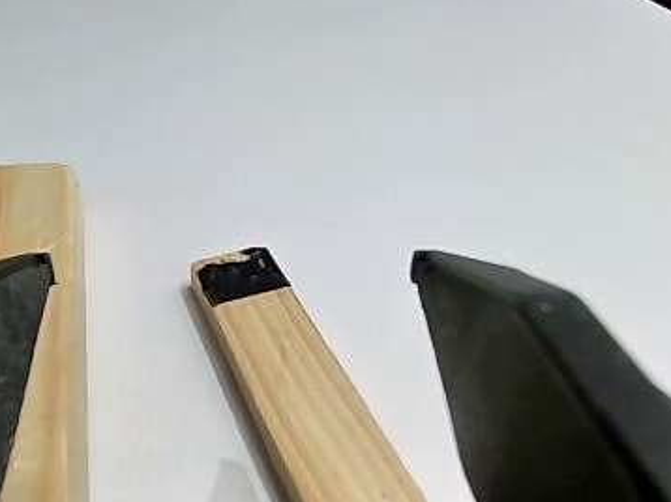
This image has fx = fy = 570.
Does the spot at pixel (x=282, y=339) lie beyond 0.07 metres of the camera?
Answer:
yes
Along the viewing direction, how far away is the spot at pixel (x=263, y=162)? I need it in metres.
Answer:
0.224 metres, roughly.
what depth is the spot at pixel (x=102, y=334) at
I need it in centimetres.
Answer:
It's 15.0 centimetres away.
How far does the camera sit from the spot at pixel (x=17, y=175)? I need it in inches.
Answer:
Close to 6.8 inches.
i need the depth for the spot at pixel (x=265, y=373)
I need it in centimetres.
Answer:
The camera is 13.6 centimetres from the spot at pixel (x=265, y=373).
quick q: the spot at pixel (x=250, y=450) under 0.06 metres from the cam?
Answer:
no
